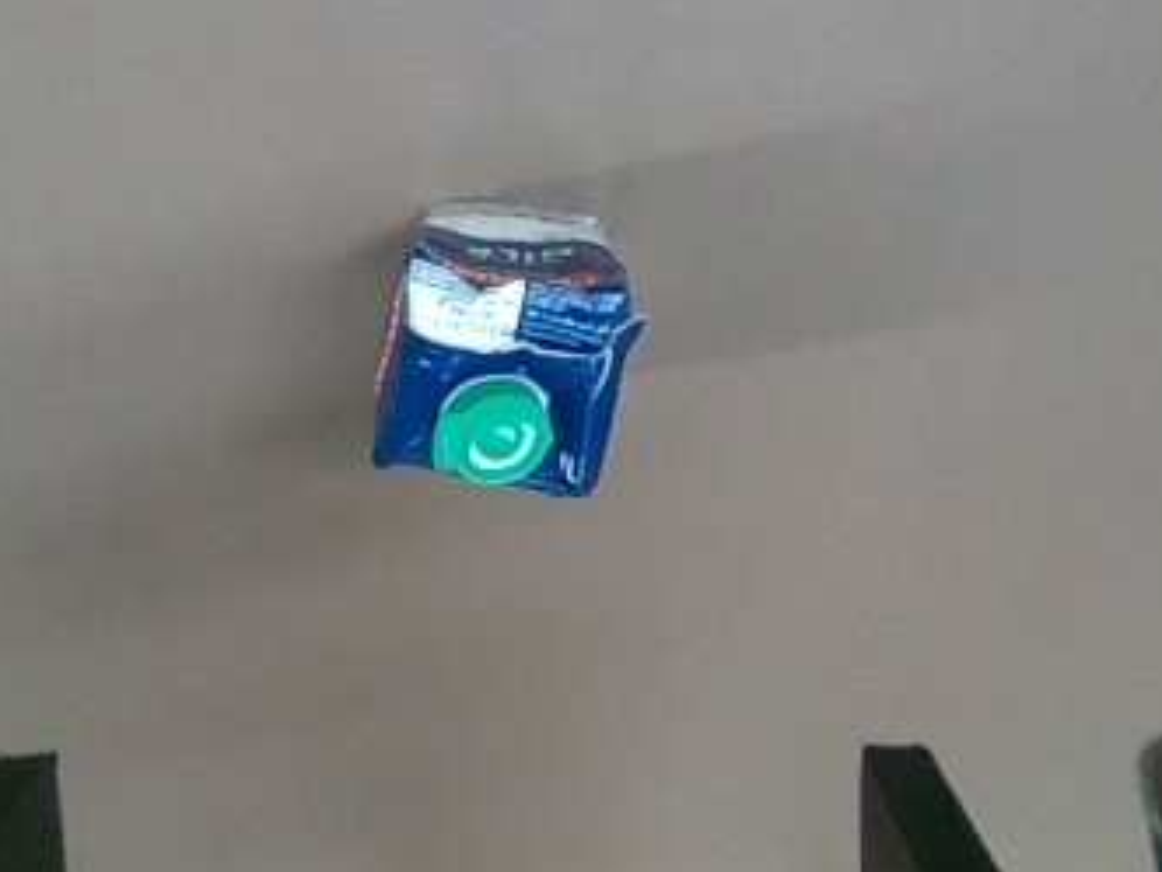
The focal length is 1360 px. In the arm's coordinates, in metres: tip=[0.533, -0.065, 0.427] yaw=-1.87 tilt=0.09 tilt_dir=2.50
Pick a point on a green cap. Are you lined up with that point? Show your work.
Green cap: at (491, 432)
Where the gripper would land: (528, 328)
Offset right in the image ≈ -0.012 m
Offset up in the image ≈ -0.030 m
Image right, in the arm's axes = (cos(yaw), sin(yaw)) = (cos(-1.87), sin(-1.87)) = (-0.295, -0.956)
Image up, in the arm's axes = (-sin(yaw), cos(yaw)) = (0.956, -0.295)
Move = offset right × image right + offset up × image up = -0.012 × (-0.295, -0.956) + (-0.030) × (0.956, -0.295) = (-0.025, 0.020) m
Goal = tip + move = (0.533, -0.065) + (-0.025, 0.020) = (0.508, -0.045) m
Length of the move = √((-0.025)² + 0.020²) = 0.032 m
Lined up (within 0.02 m)? 0.032 ≥ 0.02, so no
